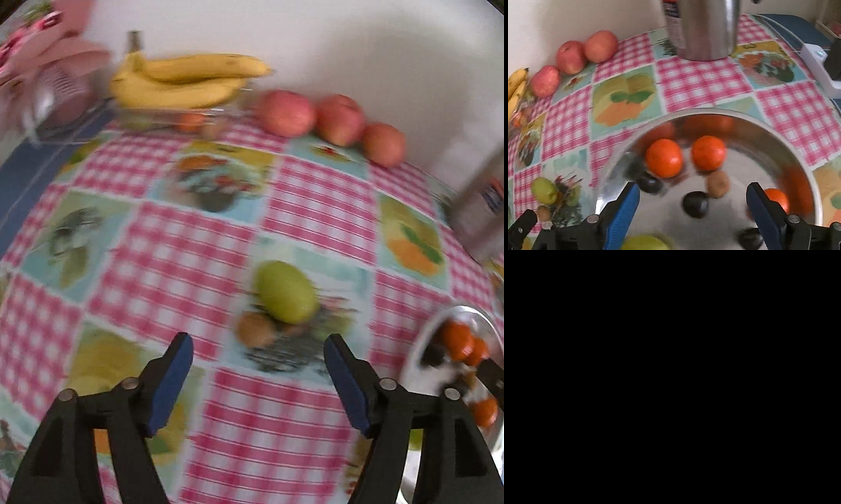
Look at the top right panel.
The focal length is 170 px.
I'm wondering whether the brown fruit at (718,184) is less wide than 4 cm. Write 1 for yes and 0 for no.
1

